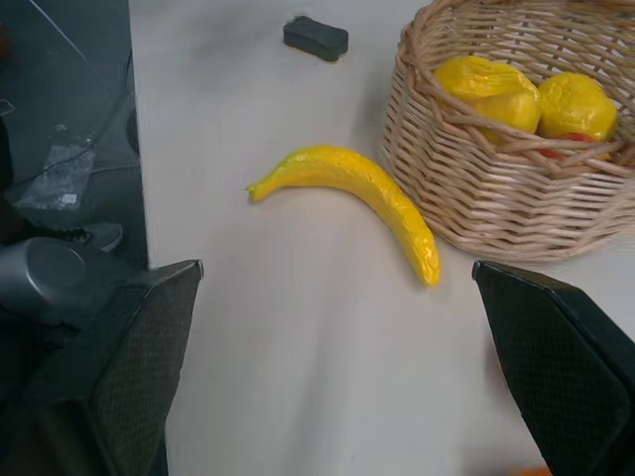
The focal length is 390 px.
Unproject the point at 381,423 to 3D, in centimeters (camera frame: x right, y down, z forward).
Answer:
(4.0, 10.6, 22.2)

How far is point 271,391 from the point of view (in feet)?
0.757

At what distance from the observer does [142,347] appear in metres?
0.066

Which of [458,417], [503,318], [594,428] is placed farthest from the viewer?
[458,417]

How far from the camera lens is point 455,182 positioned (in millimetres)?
251

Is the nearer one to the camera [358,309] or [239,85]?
[358,309]

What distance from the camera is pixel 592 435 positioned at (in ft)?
0.199

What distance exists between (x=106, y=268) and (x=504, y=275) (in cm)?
44.9

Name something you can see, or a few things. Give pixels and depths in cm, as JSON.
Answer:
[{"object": "small black block", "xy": [315, 37], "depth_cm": 43.0}, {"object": "banana", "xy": [357, 187], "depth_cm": 29.2}, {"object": "basket", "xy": [495, 198], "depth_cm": 23.9}]

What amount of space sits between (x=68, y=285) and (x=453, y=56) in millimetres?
425

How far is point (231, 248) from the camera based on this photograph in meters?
0.287

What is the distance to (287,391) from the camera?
0.231 m

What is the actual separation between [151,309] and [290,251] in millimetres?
215

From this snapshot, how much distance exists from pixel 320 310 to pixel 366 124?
0.195m

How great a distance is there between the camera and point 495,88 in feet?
1.011

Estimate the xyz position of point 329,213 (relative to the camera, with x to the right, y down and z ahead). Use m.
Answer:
(0.014, -0.018, 0.305)

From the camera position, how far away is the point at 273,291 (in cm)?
26.8

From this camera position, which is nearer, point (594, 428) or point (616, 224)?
point (594, 428)
